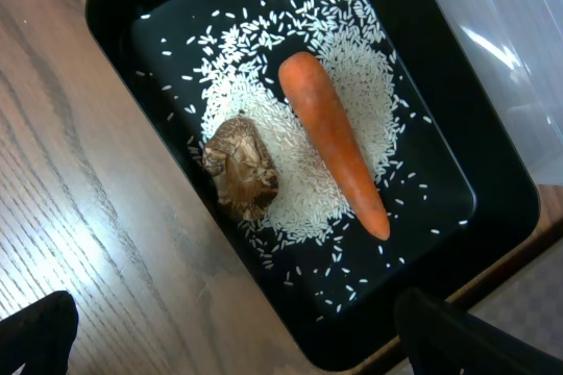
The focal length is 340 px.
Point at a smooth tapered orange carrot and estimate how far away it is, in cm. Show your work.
Pixel: (310, 92)
Opposite edges: (292, 56), (384, 240)
Apparent size = √((384 - 292)² + (240 - 56)²) = 206 px
Actual size ≈ 13.7 cm
Depth = focal length × actual size / apparent size = 340 × 13.7 / 206 = 22.6 cm
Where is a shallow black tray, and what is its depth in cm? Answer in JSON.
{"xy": [474, 175], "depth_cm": 25.0}
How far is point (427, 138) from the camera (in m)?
0.251
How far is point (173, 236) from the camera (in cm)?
23.2
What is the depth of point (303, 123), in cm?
22.2
